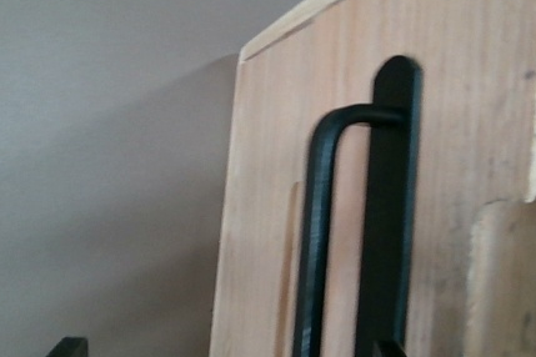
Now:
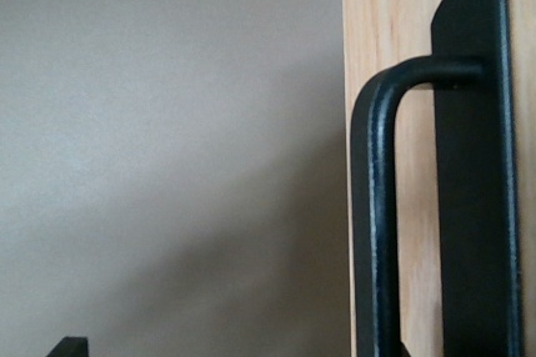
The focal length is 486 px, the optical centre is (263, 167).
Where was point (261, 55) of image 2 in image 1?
[9, 34]
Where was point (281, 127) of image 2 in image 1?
[21, 110]
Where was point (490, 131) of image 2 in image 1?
moved
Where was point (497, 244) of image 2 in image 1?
moved
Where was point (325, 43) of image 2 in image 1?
[85, 33]
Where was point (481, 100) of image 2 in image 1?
moved
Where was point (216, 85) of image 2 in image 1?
out of view
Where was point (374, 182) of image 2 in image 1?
moved
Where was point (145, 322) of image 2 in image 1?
out of view
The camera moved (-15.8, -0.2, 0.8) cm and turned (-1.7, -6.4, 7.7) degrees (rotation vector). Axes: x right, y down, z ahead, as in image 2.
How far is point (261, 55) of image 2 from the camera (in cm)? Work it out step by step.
Same point in image 1: (9, 34)
Lens distortion: small
Corrected for the turn = (9, 34) rotated by (1.7, 6.4, -7.7) degrees = (57, 56)
Disparity in x = 57 - 261 = -204 px
Pixels from centre = 57 - 263 = -206 px
Depth = (focal length * move right - pixels from centre * move ahead) / disparity = (486 * (-15.8) - (-206) * 0.8) / (-204) = (-7678.8 - (-164.8)) / (-204) = -7514 / (-204) = 36.8 cm
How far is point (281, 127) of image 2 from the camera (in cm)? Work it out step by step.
Same point in image 1: (21, 110)
Lens distortion: small
Corrected for the turn = (21, 110) rotated by (1.7, 6.4, -7.7) degrees = (79, 126)
Disparity in x = 79 - 281 = -202 px
Pixels from centre = 79 - 263 = -184 px
Depth = (focal length * move right - pixels from centre * move ahead) / disparity = (486 * (-15.8) - (-184) * 0.8) / (-202) = (-7678.8 - (-147.2)) / (-202) = -7531.6 / (-202) = 37.3 cm
